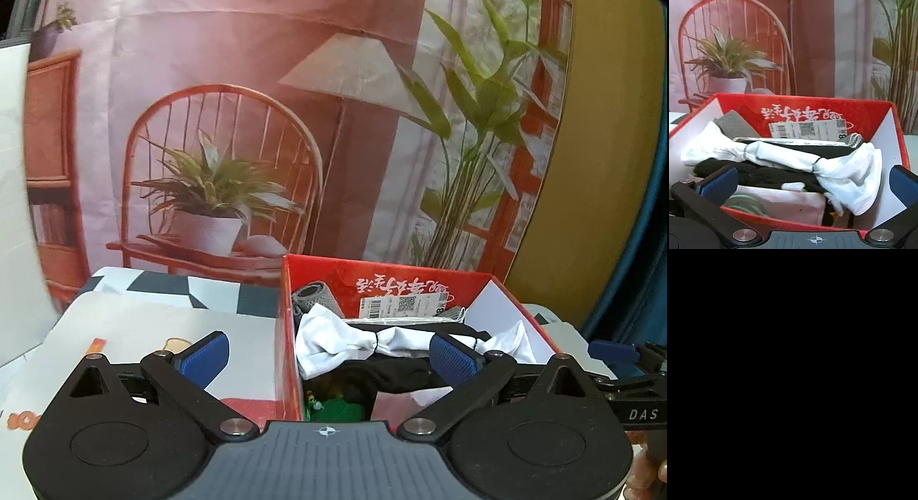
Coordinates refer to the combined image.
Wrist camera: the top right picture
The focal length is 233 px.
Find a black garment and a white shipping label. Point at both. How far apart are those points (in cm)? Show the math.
Black garment: pixel (762, 173), depth: about 26.3 cm
White shipping label: pixel (807, 131), depth: about 39.2 cm
Gap across the image: about 6.4 cm
Depth gap = 39.2 - 26.3 = 12.9 cm
Straight-line distance = sqrt(gap across the image^2 + depth gap^2) = sqrt(6.4^2 + 12.9^2) = 14.4 cm
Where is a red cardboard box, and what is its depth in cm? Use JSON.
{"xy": [806, 103], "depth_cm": 37.1}
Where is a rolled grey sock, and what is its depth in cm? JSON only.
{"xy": [734, 123], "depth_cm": 37.7}
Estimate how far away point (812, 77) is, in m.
0.629
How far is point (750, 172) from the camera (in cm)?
26.7
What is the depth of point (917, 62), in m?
0.527
